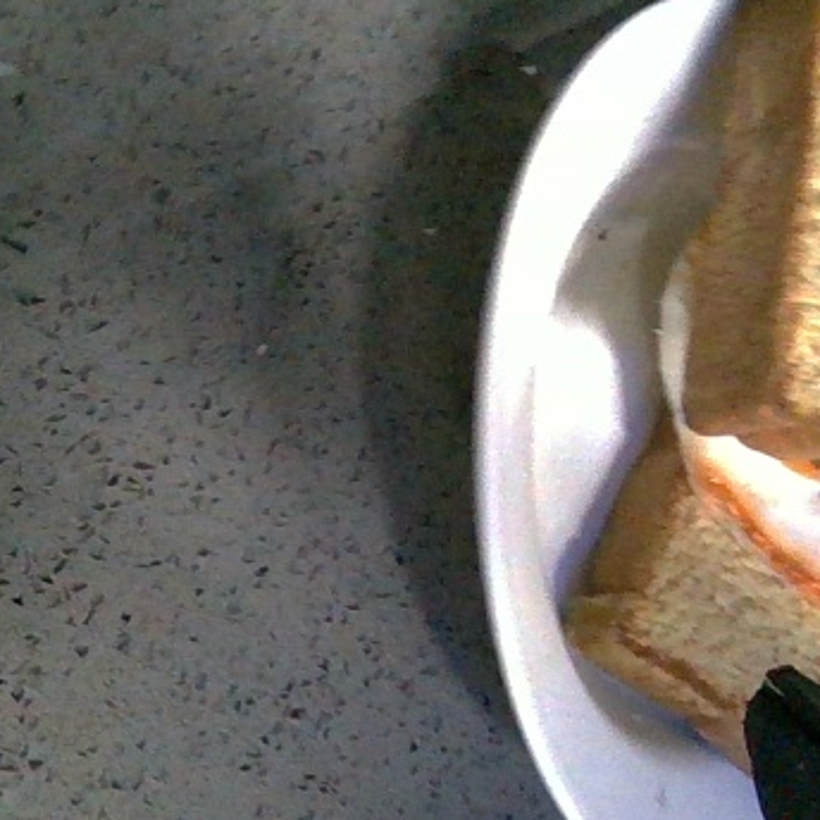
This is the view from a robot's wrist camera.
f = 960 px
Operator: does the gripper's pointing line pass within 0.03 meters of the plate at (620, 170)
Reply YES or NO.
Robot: NO.
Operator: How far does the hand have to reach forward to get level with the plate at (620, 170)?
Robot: 5.0 inches.
